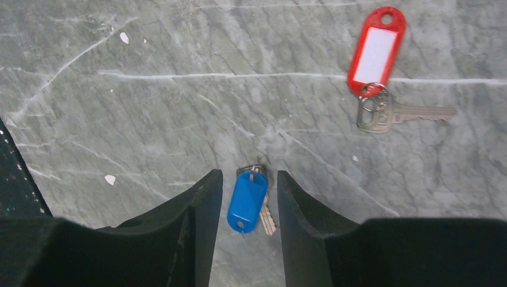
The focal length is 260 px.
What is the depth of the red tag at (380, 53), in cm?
14.3
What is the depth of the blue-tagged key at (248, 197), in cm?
17.6
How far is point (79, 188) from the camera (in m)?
0.210
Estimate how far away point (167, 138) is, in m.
0.185
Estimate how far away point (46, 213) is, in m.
0.223
